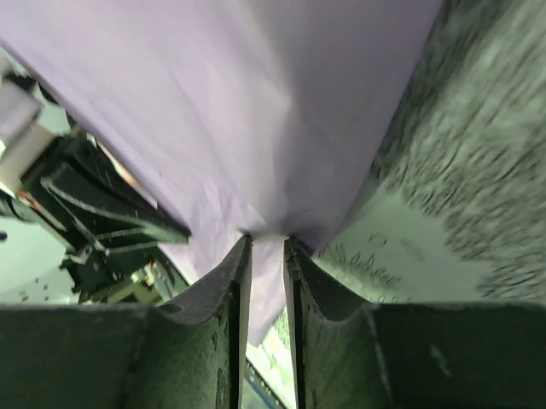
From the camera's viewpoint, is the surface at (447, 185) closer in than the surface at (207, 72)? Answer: yes
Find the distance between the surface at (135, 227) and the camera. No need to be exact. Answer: 0.30 meters
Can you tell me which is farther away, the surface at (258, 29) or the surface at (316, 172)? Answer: the surface at (316, 172)
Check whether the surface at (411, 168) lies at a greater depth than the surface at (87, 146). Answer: no
